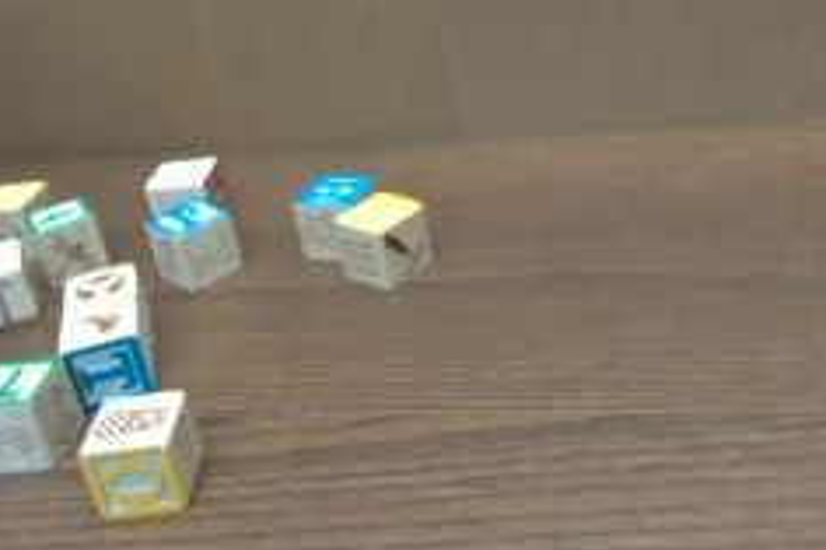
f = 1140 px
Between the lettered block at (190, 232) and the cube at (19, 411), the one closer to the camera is the cube.
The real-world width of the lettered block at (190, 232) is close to 38 mm.
